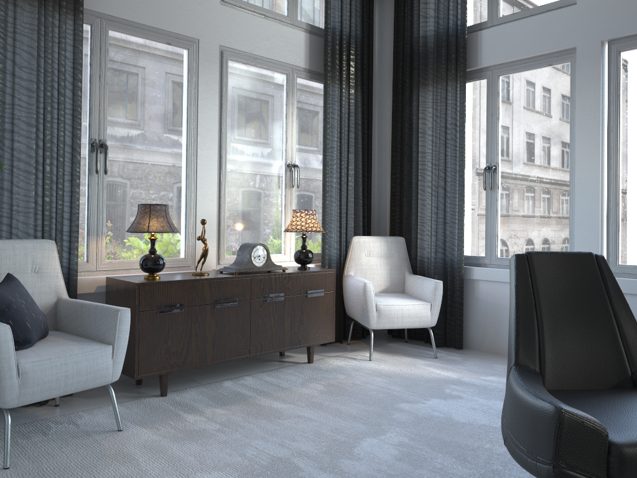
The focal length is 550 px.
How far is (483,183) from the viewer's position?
4107 mm

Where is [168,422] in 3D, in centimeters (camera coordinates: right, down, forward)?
(-68, 93, 251)

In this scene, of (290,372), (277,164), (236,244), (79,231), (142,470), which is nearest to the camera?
(142,470)

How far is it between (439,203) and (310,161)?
1.03 meters

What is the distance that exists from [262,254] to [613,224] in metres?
2.18

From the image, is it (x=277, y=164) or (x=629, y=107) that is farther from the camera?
(x=277, y=164)

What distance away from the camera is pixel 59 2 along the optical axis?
284 cm

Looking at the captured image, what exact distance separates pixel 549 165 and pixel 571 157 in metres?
0.16

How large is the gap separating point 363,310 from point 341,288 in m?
0.52

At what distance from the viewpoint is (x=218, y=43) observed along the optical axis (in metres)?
3.64

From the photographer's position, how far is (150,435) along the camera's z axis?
234 cm

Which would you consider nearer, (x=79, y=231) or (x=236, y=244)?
(x=79, y=231)

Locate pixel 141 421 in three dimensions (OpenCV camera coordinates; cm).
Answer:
(-80, 93, 251)

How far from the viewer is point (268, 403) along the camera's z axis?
9.20 feet

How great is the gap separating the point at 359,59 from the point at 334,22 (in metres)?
0.36

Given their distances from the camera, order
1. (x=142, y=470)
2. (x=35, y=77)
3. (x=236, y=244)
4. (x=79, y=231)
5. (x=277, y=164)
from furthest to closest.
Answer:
(x=277, y=164)
(x=236, y=244)
(x=79, y=231)
(x=35, y=77)
(x=142, y=470)

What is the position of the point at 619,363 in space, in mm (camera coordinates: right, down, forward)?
(1093, 530, 2000)

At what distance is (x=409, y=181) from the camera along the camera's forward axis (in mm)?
4412

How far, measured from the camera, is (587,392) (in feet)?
6.19

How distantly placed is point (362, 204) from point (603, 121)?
1.79 metres

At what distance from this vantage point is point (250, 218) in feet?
12.6

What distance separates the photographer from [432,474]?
201 centimetres

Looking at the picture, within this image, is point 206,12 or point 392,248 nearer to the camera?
point 206,12
